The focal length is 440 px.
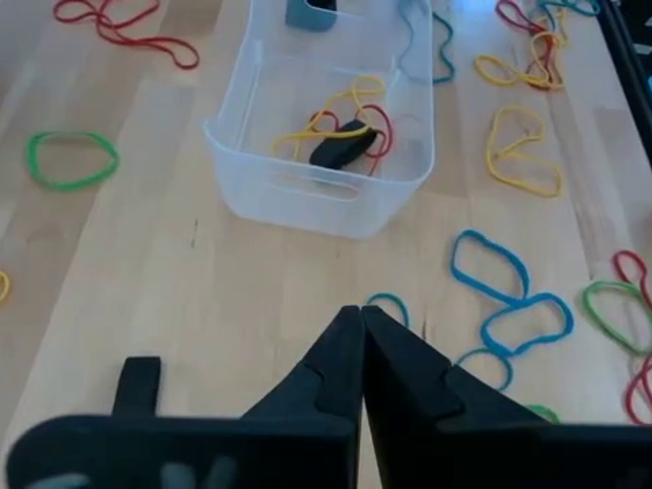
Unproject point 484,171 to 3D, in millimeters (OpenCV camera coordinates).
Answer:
(135, -62, 383)

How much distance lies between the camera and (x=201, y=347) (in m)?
0.270

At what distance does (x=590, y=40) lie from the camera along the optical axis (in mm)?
510

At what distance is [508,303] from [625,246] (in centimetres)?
13.1

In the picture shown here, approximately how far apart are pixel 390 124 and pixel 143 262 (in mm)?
230

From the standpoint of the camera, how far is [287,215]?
1.002 feet

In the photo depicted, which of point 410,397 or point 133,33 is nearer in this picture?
point 410,397

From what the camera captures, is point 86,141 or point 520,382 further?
point 86,141

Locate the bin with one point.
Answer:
[322,163]

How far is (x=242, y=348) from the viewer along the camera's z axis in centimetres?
27.4

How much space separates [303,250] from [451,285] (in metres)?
0.110

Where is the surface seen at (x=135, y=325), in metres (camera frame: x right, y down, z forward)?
(-0.119, 0.051, 0.268)

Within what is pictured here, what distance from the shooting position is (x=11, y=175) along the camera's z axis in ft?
0.987

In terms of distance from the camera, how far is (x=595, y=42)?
509mm

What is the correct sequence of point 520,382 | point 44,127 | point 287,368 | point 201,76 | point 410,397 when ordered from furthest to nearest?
1. point 201,76
2. point 44,127
3. point 520,382
4. point 287,368
5. point 410,397

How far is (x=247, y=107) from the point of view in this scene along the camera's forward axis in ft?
1.208

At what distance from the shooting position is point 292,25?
0.429m

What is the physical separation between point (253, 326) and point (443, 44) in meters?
0.355
